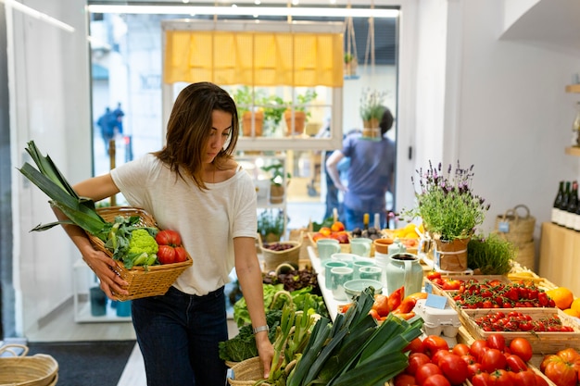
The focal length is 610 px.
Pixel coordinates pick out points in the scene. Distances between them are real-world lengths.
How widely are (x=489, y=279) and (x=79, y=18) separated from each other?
367 centimetres

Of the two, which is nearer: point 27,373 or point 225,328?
point 225,328

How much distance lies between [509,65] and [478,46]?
0.90 ft

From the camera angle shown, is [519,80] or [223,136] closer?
[223,136]

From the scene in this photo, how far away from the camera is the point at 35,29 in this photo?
4.30m

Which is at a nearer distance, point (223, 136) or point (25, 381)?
point (223, 136)

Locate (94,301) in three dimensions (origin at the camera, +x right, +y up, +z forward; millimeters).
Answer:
(-1557, -865, 4863)

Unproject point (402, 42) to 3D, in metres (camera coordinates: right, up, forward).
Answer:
(0.94, 1.26, 5.07)

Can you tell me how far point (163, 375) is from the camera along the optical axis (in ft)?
7.41

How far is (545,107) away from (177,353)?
11.4 ft

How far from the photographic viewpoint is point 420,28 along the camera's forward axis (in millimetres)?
4973

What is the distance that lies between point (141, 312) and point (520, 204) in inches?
130

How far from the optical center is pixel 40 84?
4430 mm

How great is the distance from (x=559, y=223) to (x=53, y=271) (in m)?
3.80

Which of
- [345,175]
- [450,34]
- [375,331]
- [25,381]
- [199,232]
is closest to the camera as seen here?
[375,331]

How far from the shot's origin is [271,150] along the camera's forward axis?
4820 millimetres

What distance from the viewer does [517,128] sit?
4.55 m

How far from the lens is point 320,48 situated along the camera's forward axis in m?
4.65

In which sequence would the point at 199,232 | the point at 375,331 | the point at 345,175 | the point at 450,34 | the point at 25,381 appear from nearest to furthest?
the point at 375,331
the point at 199,232
the point at 25,381
the point at 450,34
the point at 345,175

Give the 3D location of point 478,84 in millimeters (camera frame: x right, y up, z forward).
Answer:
(1387, 797, 4480)

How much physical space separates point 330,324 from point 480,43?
3.08 meters

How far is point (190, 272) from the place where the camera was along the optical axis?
230cm

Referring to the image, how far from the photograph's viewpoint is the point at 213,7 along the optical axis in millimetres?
5012
